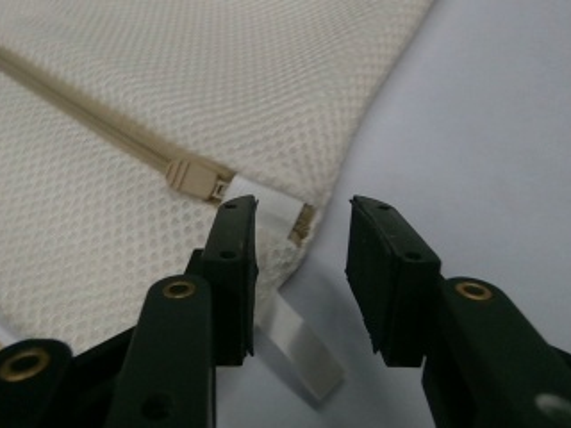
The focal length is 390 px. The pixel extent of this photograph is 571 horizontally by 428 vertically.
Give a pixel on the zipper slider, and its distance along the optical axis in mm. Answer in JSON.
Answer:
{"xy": [195, 177], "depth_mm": 120}

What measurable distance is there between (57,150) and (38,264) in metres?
0.048

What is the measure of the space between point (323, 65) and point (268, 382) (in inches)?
4.82

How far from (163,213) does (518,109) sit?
0.448 feet

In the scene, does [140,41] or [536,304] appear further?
[140,41]

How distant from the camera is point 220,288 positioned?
7.2 centimetres

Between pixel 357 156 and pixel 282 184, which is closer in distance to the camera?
pixel 282 184

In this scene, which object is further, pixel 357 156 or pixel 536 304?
pixel 357 156

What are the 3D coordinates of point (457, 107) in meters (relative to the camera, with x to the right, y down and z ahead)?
(0.066, -0.041, 0.153)

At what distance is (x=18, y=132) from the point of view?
15.6 centimetres

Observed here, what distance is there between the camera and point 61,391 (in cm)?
5.1

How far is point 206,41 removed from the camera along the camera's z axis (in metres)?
0.176

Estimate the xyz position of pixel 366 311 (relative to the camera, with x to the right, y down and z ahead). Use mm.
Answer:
(18, 22, 87)

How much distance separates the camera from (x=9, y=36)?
0.584 ft

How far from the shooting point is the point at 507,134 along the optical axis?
14.5cm

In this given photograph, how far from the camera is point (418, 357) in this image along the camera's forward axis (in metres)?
0.077

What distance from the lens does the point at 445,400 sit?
0.066m

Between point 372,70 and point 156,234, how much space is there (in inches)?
4.15
